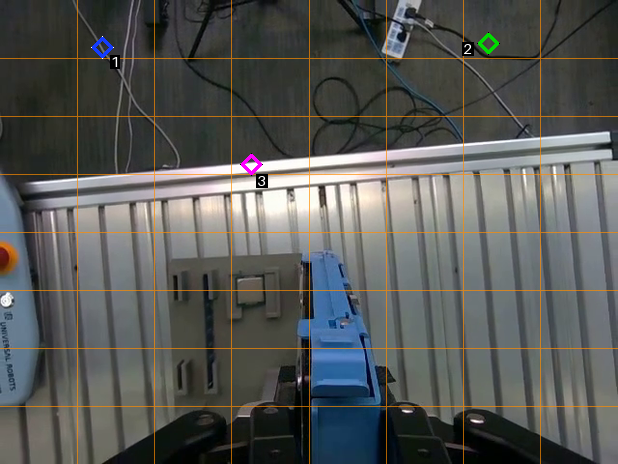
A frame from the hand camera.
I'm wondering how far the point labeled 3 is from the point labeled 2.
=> Approximately 1282 mm
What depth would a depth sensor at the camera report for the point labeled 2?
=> Approximately 1360 mm
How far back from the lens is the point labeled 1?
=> Approximately 1331 mm
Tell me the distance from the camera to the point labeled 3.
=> Approximately 485 mm
